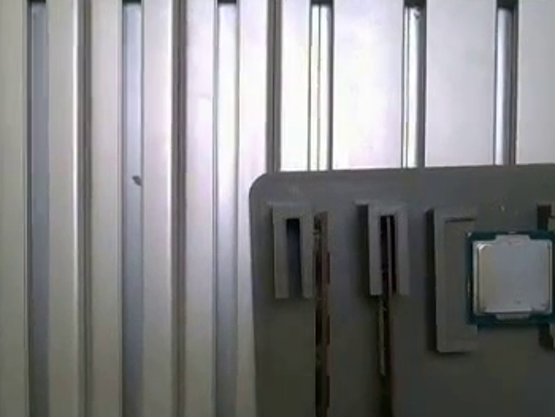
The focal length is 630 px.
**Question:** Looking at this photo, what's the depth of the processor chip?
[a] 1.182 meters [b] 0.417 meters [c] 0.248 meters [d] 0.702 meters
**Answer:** [c]

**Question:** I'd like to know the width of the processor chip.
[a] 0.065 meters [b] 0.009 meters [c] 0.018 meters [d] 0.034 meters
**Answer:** [d]

